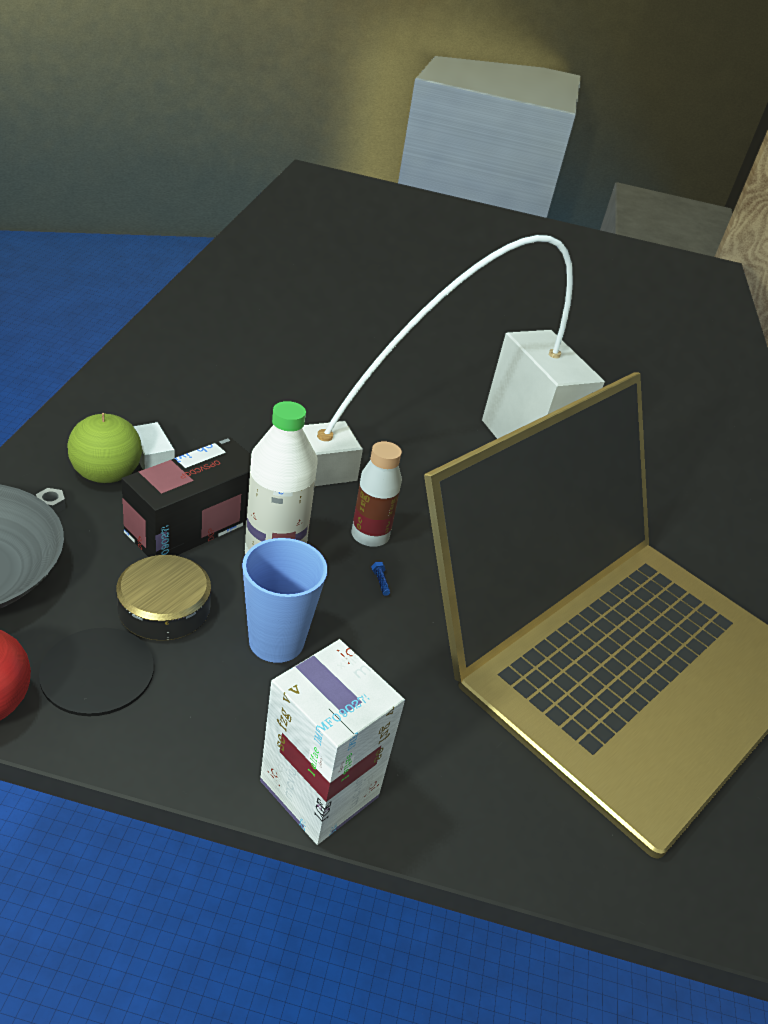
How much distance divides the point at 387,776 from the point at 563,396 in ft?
1.658

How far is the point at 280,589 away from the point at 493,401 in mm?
457

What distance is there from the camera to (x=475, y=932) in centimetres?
147.1

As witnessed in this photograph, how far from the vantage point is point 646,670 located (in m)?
0.833

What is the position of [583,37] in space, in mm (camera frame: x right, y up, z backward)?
(788, 1873, -3378)

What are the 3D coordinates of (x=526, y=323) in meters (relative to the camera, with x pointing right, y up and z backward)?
(0.235, 0.310, -1.408)

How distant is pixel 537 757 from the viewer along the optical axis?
29.53 inches

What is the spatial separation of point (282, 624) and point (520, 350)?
0.495 m

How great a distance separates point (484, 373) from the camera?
1258 mm

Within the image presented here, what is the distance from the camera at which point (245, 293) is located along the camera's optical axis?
4.378ft

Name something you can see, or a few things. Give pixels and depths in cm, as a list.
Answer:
- block (154, 445): 96.1 cm
- cup (277, 612): 73.1 cm

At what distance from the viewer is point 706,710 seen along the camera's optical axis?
0.807 meters

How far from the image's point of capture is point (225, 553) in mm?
885

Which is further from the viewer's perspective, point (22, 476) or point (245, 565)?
point (22, 476)

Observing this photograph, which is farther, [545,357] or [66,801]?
[66,801]

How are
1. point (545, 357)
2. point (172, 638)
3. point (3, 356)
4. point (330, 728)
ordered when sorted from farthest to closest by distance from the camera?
point (3, 356) > point (545, 357) > point (172, 638) > point (330, 728)

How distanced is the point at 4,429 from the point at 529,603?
1.914 meters

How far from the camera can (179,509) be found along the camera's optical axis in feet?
2.736
